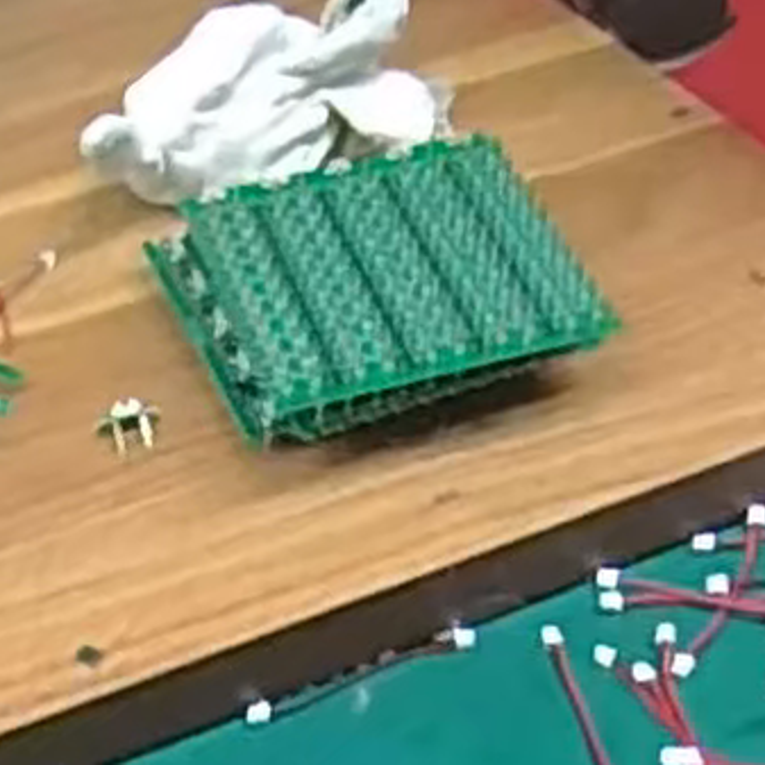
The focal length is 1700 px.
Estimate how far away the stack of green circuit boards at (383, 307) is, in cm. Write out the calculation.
Opposite edges: (191, 344), (555, 224)
Actual size ≈ 10.0 cm
Size in pixels = √((555 - 191)² + (344 - 224)²) = 383 px
Depth = focal length × actual size / size in pixels = 1700 × 10.0 / 383 = 44.4 cm
